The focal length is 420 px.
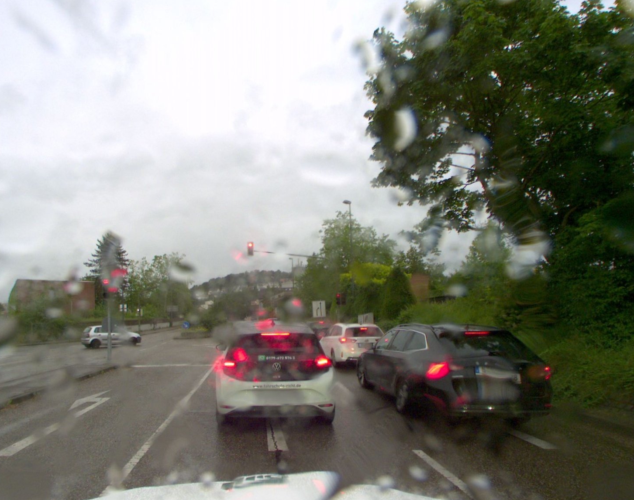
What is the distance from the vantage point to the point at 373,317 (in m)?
27.9

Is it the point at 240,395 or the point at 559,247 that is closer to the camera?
the point at 240,395

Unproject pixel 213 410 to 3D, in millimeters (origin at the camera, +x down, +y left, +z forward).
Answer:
(2192, 1458, 5484)

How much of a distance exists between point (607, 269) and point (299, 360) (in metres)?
7.21

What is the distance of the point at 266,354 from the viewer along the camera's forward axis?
18.6 feet

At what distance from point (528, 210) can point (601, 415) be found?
5.97 m

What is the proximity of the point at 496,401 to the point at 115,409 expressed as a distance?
5978 millimetres

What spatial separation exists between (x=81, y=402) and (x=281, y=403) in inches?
180

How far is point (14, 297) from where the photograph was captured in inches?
2661

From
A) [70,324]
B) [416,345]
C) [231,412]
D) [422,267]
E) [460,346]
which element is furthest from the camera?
[422,267]

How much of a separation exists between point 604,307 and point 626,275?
0.71m

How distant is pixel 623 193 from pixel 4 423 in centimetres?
1416

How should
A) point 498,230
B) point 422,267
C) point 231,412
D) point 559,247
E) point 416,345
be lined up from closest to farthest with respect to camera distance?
point 231,412
point 416,345
point 559,247
point 498,230
point 422,267

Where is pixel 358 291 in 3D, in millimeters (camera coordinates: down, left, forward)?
(3112, -2786, 31931)

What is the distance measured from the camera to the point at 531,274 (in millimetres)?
12215

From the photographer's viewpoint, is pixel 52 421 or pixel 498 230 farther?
pixel 498 230

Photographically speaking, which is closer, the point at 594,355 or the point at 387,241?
the point at 594,355

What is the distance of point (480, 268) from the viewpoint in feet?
80.9

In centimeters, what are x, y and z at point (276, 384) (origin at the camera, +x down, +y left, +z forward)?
(181, 58, 557)

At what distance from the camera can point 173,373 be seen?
38.1ft

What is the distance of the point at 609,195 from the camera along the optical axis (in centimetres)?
1191

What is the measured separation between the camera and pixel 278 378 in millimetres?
5631

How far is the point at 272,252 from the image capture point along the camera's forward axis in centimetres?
2986
